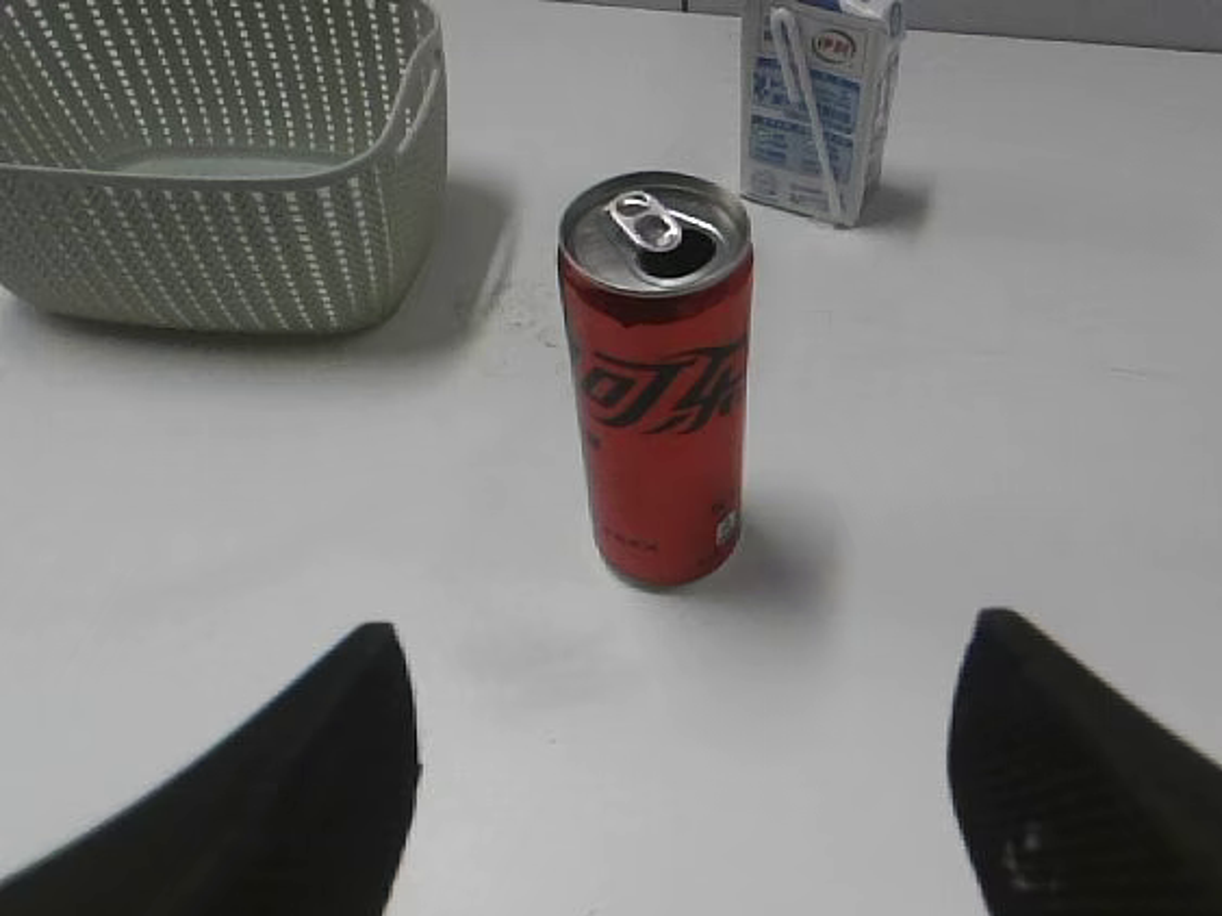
1. Tell me how far into the scene the can @ column 654, row 244 sits, measured from the camera. Use a full sentence.
Relative to the camera, the can @ column 654, row 244 sits at a depth of 28.7 cm.
2. how wide the can @ column 654, row 244 is? Use a full sentence.
The estimated width of the can @ column 654, row 244 is 5.0 cm.
